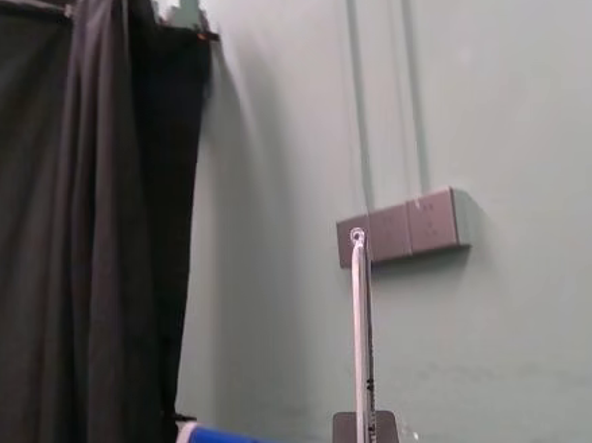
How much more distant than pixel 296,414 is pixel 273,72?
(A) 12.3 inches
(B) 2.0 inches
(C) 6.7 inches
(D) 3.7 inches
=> C
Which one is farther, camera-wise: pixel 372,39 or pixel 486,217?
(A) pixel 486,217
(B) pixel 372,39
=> B
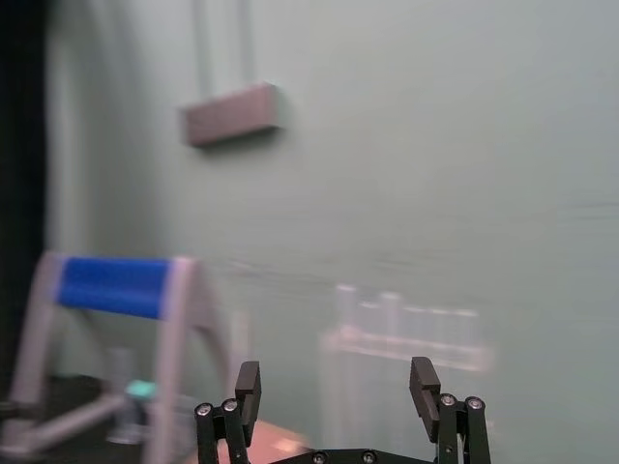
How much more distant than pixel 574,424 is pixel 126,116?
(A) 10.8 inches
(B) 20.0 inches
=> B
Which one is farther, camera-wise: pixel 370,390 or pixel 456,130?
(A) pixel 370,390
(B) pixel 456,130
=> B
